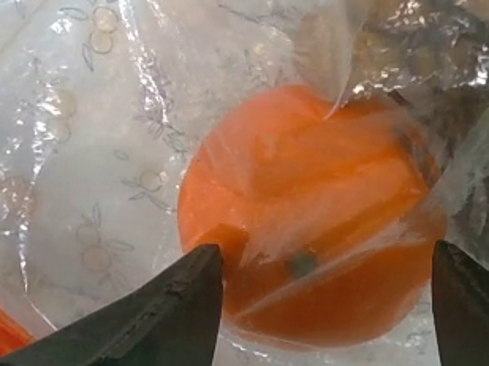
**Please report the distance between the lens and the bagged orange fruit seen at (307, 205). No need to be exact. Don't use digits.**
One hundred fifty millimetres

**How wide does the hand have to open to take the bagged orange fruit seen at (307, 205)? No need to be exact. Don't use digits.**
Sixty-three millimetres

